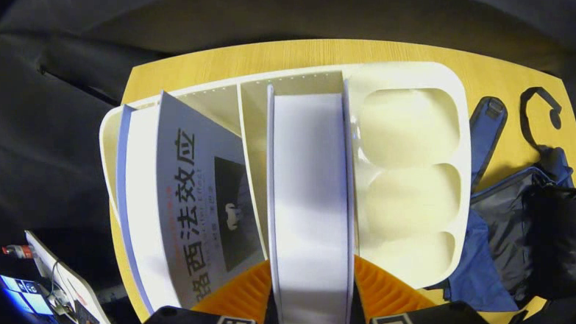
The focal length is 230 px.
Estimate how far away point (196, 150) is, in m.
0.135
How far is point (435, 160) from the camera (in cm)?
14.3
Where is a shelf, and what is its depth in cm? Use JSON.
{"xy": [434, 90], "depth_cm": 13.7}
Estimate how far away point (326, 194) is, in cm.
10.1
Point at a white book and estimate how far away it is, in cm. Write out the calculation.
Position in the image: (311, 222)
Edge pixels: (268, 228), (352, 225)
Apparent size = sqrt((352 - 268)^2 + (228 - 225)^2) = 84 px
Real size: about 3.7 cm
Distance from the camera = focal length * real size / apparent size = 230 * 3.7 / 84 = 10.1 cm
